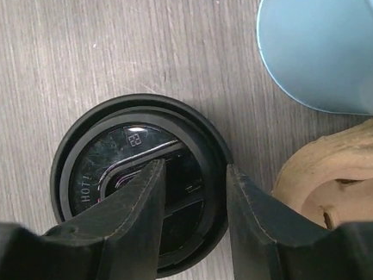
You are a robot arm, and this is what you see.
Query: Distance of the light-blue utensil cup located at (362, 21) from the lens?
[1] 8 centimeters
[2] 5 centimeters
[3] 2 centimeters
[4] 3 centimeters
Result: 1
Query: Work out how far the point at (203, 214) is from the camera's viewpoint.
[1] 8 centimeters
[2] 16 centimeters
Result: 2
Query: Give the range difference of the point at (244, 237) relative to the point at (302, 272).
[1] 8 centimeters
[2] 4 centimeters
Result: 2
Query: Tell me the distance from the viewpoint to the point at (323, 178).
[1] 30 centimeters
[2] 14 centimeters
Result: 2
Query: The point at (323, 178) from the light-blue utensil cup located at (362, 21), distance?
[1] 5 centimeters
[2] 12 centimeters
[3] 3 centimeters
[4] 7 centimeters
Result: 4
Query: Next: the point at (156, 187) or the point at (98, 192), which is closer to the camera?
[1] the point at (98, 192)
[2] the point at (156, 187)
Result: 2
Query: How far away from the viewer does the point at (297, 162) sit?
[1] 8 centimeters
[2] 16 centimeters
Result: 2
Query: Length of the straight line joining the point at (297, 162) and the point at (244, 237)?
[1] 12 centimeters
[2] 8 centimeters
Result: 2
